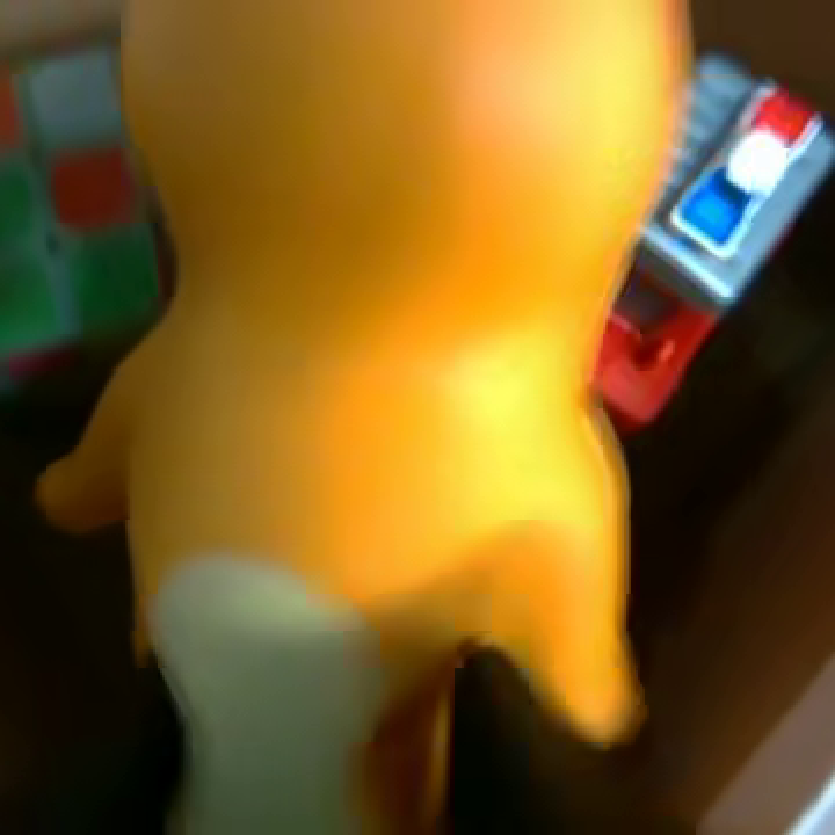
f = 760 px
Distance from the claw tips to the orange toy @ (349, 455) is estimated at 38 mm.
